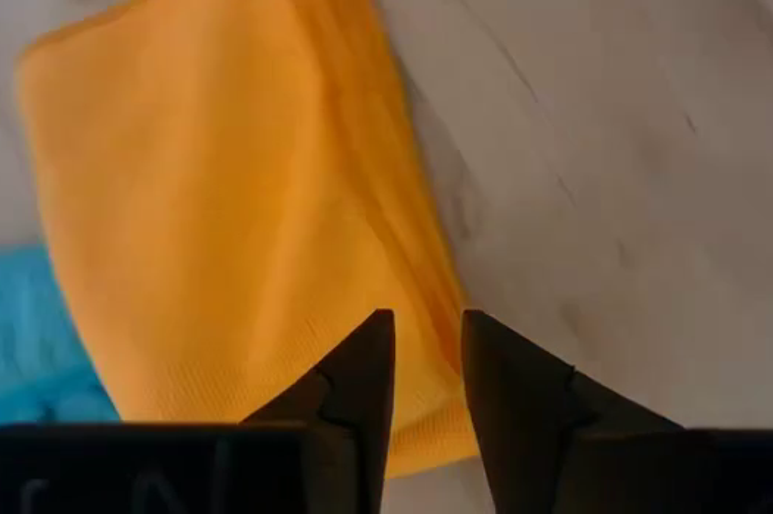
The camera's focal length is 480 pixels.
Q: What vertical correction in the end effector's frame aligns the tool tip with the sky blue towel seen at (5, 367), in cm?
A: down 7.3
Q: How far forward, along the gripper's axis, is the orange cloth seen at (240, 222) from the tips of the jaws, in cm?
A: 7.7
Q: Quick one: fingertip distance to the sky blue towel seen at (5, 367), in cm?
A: 23.0
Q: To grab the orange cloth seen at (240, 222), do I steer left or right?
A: left
